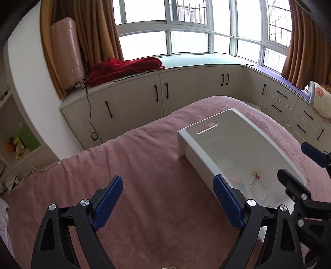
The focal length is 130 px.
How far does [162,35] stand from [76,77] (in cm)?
105.0

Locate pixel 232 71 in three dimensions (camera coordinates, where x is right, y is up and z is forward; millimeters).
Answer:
(670, 732, 1031)

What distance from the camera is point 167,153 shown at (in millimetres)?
351

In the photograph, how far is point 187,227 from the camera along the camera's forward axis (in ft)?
0.733

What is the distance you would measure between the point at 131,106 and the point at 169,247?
835mm

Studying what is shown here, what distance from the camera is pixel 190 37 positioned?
47.19 inches

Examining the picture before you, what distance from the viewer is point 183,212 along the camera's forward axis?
0.246 meters

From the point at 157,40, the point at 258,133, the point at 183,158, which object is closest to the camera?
the point at 258,133

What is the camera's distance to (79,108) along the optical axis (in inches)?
25.62

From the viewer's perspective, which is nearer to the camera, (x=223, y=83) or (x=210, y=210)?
(x=210, y=210)

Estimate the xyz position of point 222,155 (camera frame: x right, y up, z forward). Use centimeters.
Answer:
(15.8, -3.6, 33.4)

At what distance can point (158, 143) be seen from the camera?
374mm

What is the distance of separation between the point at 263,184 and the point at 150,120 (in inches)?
34.77

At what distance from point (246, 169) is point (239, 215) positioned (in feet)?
0.954

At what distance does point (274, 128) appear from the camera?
0.344 metres

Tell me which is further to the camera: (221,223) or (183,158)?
(183,158)

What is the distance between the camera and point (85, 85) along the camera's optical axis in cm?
70.7
